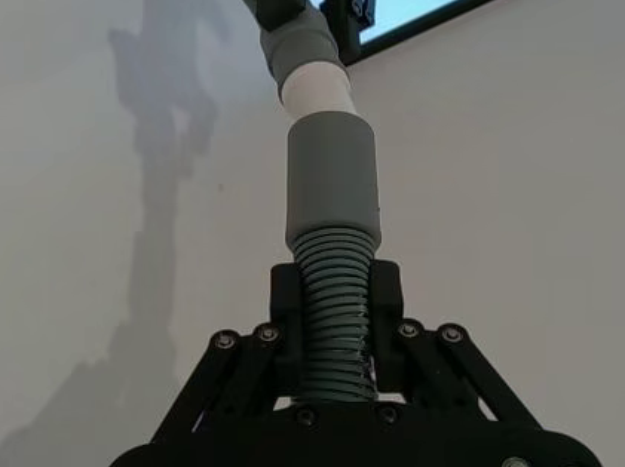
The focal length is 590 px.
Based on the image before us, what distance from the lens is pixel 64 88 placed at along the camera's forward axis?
0.977ft

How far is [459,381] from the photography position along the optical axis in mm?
143

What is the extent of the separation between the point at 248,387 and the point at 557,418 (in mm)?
346

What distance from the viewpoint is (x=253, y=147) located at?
43.0 cm

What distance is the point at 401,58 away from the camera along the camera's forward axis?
777 mm

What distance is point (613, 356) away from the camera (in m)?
0.419

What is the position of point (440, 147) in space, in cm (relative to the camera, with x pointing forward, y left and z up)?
(64.3, -14.1, 9.6)

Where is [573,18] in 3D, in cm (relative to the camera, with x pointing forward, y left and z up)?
(67.2, -30.8, 25.4)

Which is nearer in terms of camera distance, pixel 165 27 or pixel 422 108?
pixel 165 27

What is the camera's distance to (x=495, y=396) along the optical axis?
13.6 centimetres

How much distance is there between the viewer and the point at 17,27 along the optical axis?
0.285 m

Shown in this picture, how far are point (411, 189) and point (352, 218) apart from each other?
0.468m

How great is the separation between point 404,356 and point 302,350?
27mm

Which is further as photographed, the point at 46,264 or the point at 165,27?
the point at 165,27

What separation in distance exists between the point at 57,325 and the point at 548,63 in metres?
0.591

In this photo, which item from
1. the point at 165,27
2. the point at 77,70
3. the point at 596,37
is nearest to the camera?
the point at 77,70

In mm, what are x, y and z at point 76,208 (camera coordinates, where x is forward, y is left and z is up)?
(278, 113, 12)

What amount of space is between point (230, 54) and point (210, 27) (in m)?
0.026

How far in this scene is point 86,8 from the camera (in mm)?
333

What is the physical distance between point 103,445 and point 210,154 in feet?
0.651

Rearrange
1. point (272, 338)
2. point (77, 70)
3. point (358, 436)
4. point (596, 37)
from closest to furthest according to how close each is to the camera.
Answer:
point (358, 436) < point (272, 338) < point (77, 70) < point (596, 37)

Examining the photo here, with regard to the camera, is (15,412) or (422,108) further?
(422,108)

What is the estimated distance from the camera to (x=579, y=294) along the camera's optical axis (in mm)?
457
